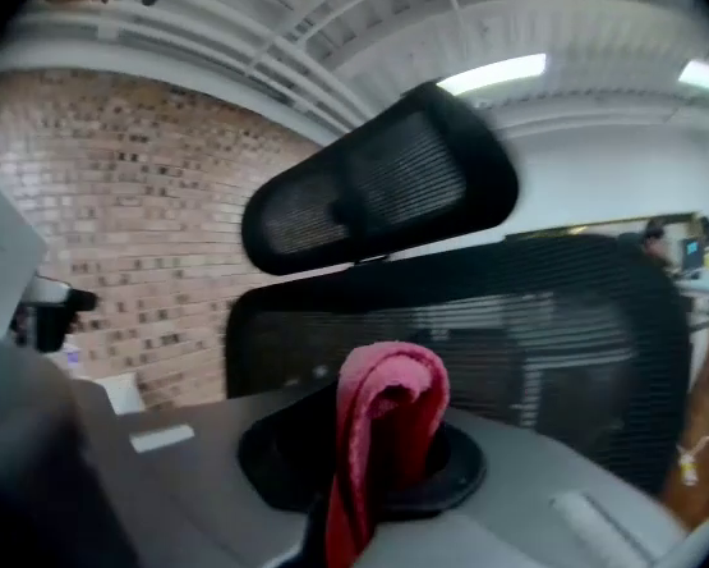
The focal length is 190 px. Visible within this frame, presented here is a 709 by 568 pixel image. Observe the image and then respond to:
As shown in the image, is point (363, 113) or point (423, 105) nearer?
point (423, 105)

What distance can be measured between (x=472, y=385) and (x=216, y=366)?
1150 millimetres

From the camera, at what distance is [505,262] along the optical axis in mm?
109

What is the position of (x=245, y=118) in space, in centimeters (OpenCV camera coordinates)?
(-79.6, -117.3, 102.1)

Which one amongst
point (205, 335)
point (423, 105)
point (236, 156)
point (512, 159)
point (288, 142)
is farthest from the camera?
point (288, 142)

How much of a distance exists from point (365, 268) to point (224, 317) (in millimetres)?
1036

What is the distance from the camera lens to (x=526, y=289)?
0.096 m

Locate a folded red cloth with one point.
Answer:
(385,439)

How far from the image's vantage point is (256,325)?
28.6cm

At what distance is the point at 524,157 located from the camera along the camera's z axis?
1.562 metres

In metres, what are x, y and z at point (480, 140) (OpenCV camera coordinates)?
(0.083, -0.096, 0.094)

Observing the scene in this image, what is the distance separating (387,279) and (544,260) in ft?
0.405

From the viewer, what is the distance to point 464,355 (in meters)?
0.119

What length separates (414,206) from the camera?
16.7 cm

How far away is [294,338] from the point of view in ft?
0.782

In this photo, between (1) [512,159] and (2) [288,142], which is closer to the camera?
(1) [512,159]

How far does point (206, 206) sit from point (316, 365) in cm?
113.7

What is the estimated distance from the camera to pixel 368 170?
196 millimetres
